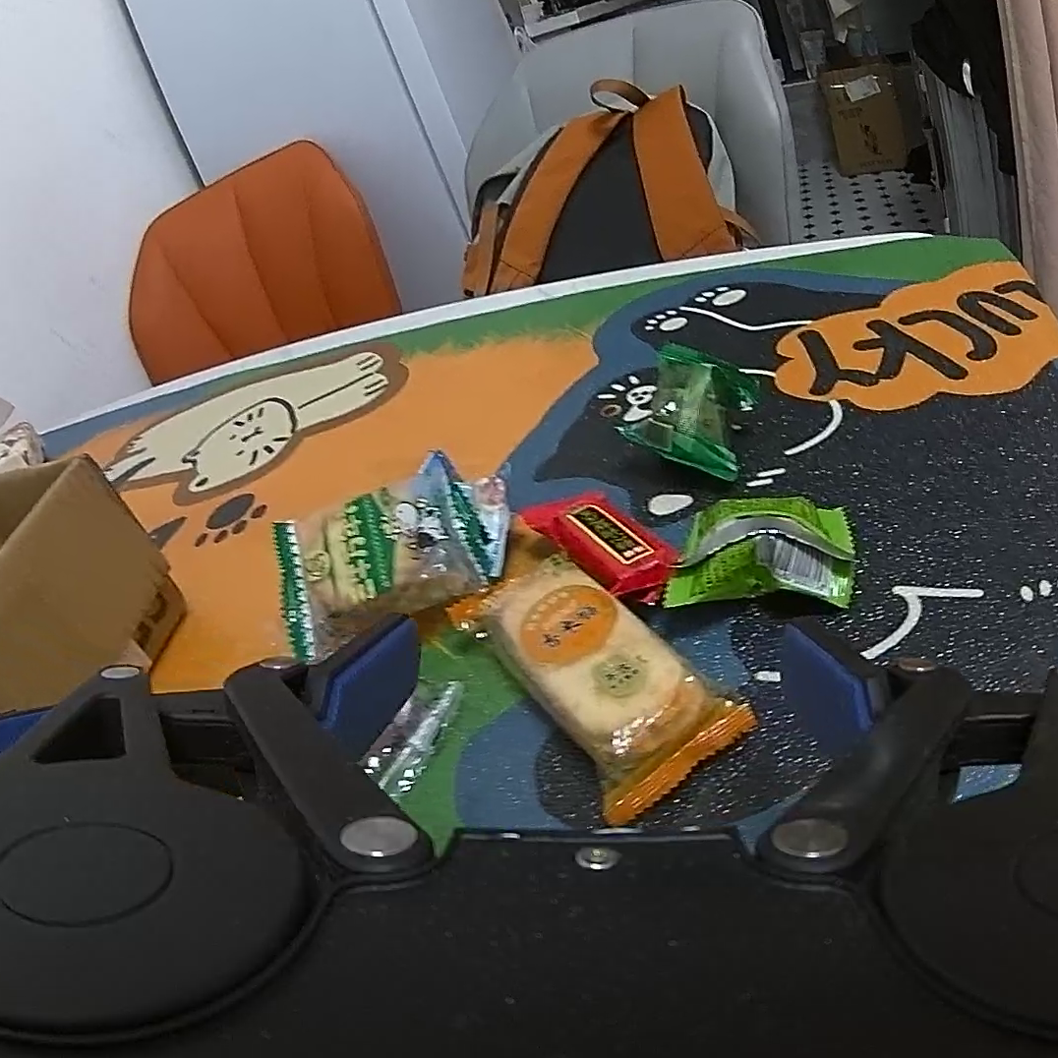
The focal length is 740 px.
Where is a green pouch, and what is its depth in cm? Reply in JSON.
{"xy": [763, 555], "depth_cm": 22.2}
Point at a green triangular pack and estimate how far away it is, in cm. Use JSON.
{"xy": [694, 412], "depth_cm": 28.9}
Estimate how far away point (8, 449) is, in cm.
57.9
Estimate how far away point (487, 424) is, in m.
0.39
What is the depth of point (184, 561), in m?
0.38
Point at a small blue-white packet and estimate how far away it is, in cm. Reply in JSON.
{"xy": [496, 508], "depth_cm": 27.9}
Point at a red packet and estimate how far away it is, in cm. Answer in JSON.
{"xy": [606, 540], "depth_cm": 25.7}
